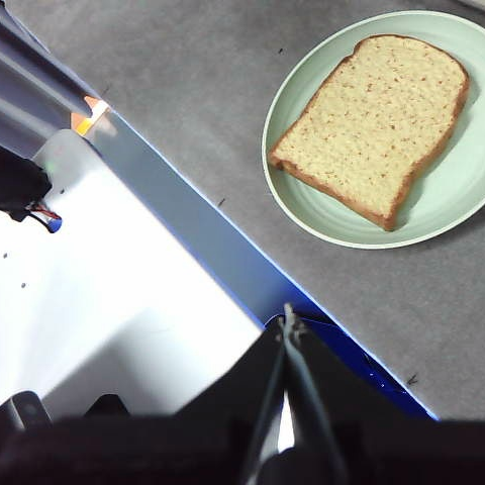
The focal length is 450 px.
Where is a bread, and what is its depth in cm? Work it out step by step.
Pixel: (379, 118)
Edges: (328, 194), (424, 42)
Size in the image = sqrt((424 - 328)^2 + (194 - 42)^2) = 180 px
Physical size: about 14.2 cm
Distance from the camera = focal length * physical size / size in the image = 450 * 14.2 / 180 = 35.5 cm
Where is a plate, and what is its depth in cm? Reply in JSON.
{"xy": [478, 159], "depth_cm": 33.1}
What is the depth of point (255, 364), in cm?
9.8
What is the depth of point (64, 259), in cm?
44.8
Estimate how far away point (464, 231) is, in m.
0.323
